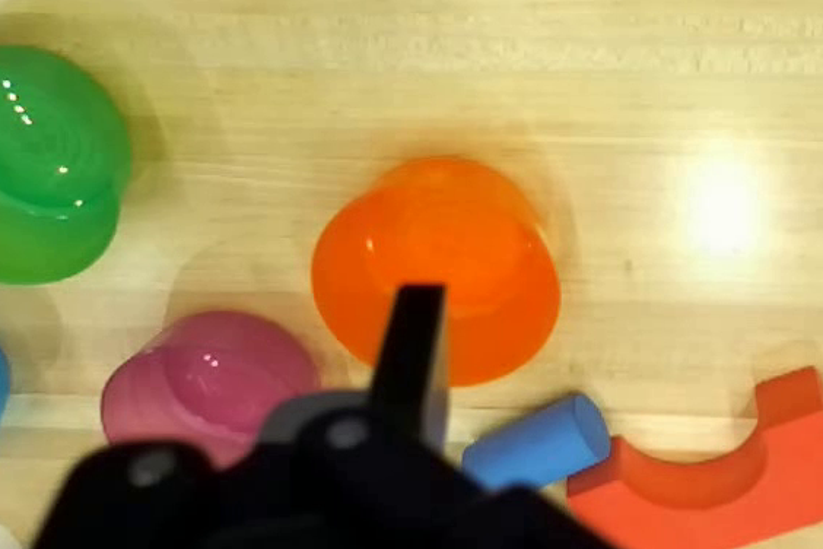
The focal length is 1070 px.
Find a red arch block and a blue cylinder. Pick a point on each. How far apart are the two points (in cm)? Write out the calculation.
Red arch block: pixel (673, 513), depth ≈ 58.2 cm
Blue cylinder: pixel (537, 450), depth ≈ 57.0 cm
Difference in the image plane ≈ 8.2 cm
Depth difference = 58.2 - 57.0 = 1.2 cm
Distance = √(difference in the image plane² + depth difference²) = √(8.2² + 1.2²) = 8.3 cm
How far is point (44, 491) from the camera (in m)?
0.659
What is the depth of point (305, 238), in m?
0.547
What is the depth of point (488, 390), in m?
0.593
